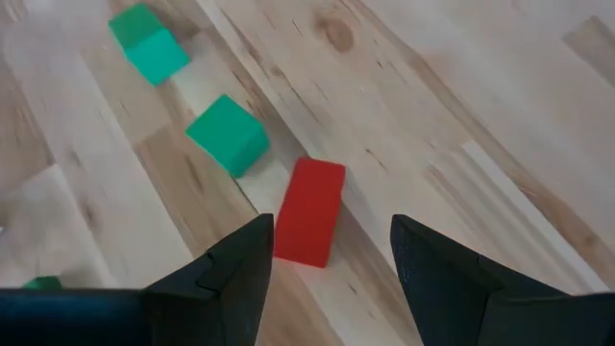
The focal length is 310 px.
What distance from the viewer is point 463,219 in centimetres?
17.6

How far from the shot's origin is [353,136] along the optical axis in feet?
0.630

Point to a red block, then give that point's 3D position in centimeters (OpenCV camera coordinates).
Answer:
[309, 211], at (0.0, 1.9, 16.2)

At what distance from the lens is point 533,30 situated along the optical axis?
8.14 inches

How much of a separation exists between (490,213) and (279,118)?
13.7 cm

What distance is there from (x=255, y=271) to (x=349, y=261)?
10.3cm

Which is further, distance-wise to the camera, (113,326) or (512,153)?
(512,153)

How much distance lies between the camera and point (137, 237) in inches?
7.11

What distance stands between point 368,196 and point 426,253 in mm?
101

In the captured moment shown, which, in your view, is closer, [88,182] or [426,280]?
[426,280]

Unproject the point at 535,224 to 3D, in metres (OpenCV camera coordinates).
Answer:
(0.128, 0.027, 0.174)

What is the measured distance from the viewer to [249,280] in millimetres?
75

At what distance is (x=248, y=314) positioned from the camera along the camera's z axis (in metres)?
0.076

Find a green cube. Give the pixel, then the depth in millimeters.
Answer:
[228, 135], 164 millimeters

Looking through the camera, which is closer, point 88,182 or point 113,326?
point 113,326

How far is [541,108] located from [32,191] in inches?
12.63

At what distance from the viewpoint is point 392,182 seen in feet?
0.603

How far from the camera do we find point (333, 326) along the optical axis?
6.47 inches

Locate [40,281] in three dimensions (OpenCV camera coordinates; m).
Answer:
(-0.145, 0.057, 0.166)
